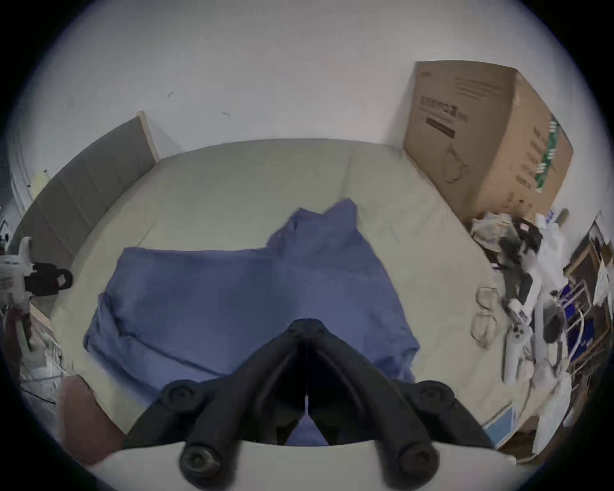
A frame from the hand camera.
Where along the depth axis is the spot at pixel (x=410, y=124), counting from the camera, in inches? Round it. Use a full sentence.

The spot at pixel (x=410, y=124) sits 27 inches from the camera.

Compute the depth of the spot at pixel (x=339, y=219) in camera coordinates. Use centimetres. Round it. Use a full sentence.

From the lens, the spot at pixel (x=339, y=219) is about 39 centimetres away.

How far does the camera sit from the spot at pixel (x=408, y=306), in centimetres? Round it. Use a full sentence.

The camera sees the spot at pixel (x=408, y=306) at a depth of 26 centimetres.

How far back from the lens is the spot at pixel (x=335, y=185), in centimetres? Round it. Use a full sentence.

From the viewpoint of this photo, the spot at pixel (x=335, y=185) is 49 centimetres away.

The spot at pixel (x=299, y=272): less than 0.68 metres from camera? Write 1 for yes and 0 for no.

1

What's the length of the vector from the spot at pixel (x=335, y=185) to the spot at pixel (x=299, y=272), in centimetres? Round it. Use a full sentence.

The direct distance between the spot at pixel (x=335, y=185) and the spot at pixel (x=299, y=272) works out to 30 centimetres.

